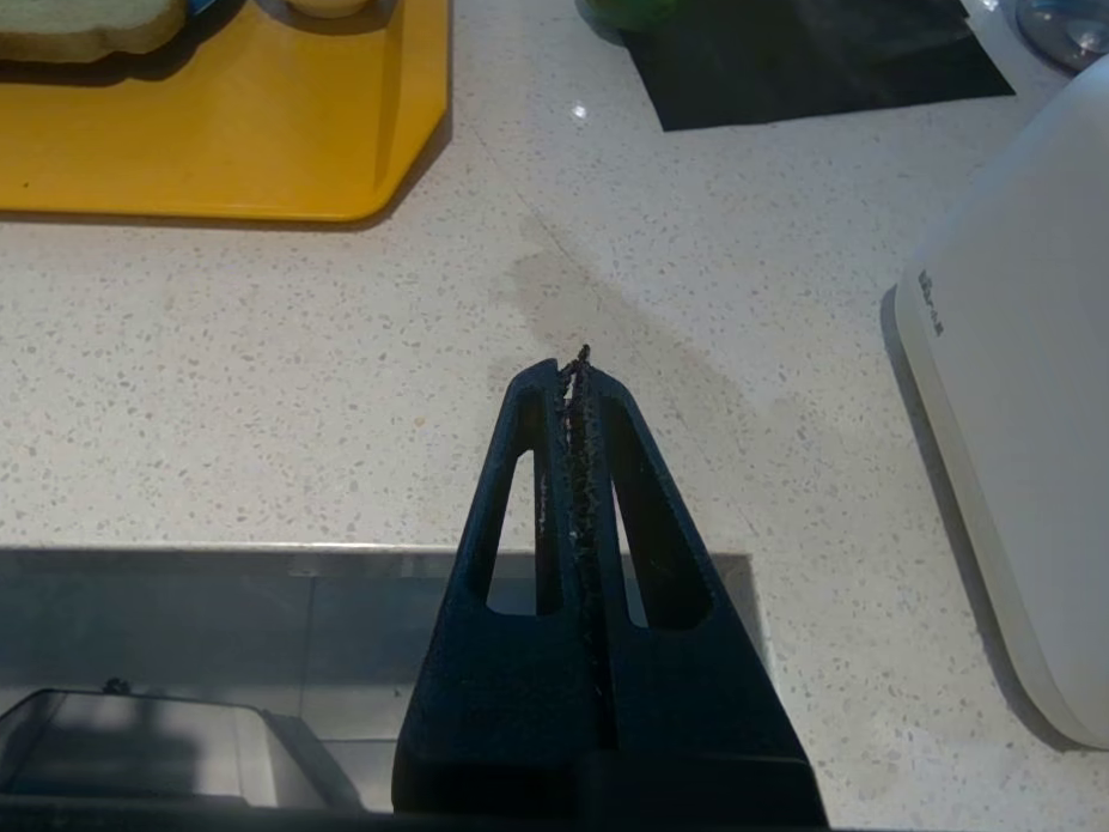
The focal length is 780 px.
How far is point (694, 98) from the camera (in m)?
0.47
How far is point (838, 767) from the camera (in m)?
0.30
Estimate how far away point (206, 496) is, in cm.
33.4
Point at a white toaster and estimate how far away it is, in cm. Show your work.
Position in the image: (1097, 414)
Opposite edges: (1073, 79), (1073, 740)
Apparent size = 740 - 79 = 661 px
True size: about 24.6 cm
Distance = focal length * true size / apparent size = 780 * 24.6 / 661 = 29.0 cm
